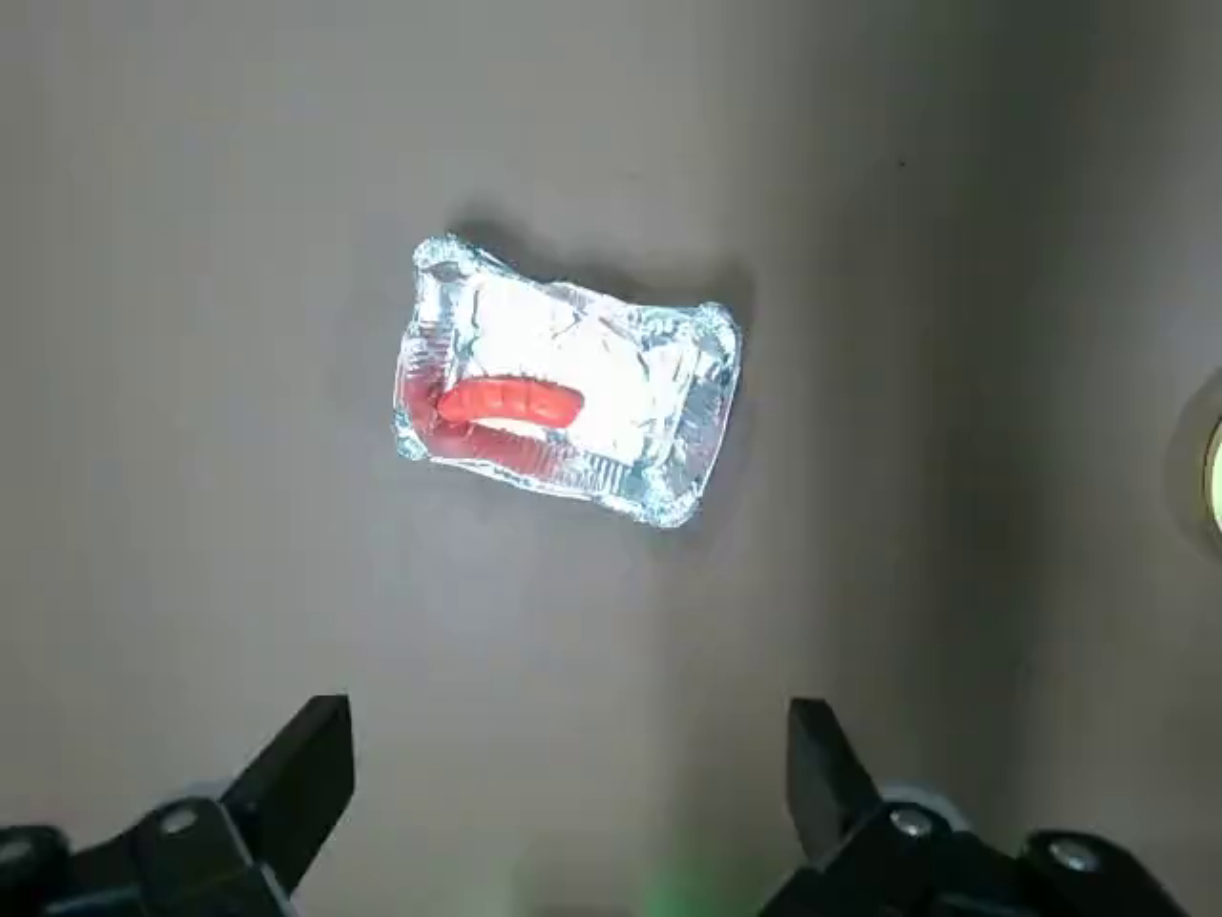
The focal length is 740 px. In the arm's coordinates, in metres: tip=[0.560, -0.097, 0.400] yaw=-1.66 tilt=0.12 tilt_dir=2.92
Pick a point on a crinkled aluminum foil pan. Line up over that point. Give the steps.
Crinkled aluminum foil pan: pixel (667, 411)
Going straight down, the gripper lands at: (620, 409)
Gap right in the image ≈ 0.033 m
Gap up in the image ≈ 0.001 m
Image right, in the arm's axes = (cos(yaw), sin(yaw)) = (cos(-1.66), sin(-1.66)) = (-0.089, -0.996)
Image up, in the arm's axes = (-sin(yaw), cos(yaw)) = (0.996, -0.089)
Move = gap right · image right + gap up · image up = 0.033 · (-0.089, -0.996) + 0.001 · (0.996, -0.089) = (-0.002, -0.033) m
Goal = tip + move = (0.560, -0.097) + (-0.002, -0.033) = (0.558, -0.130) m
Length of the move = √((-0.002)² + (-0.033)²) = 0.033 m
Lined up to begin with (within 0.02 m)? 0.033 ≥ 0.02, so no
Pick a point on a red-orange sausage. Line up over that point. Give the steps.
Red-orange sausage: pixel (501, 407)
Going straight down, the gripper lands at: (620, 409)
Gap right in the image ≈ -0.086 m
Gap up in the image ≈ 0.002 m
Image right, in the arm's axes = (cos(yaw), sin(yaw)) = (cos(-1.66), sin(-1.66)) = (-0.089, -0.996)
Image up, in the arm's axes = (-sin(yaw), cos(yaw)) = (0.996, -0.089)
Move = gap right · image right + gap up · image up = -0.086 · (-0.089, -0.996) + 0.002 · (0.996, -0.089) = (0.010, 0.085) m
Goal = tip + move = (0.560, -0.097) + (0.010, 0.085) = (0.570, -0.012) m
Length of the move = √(0.010² + 0.085²) = 0.086 m
Lined up to begin with (within 0.02 m)? 0.086 ≥ 0.02, so no
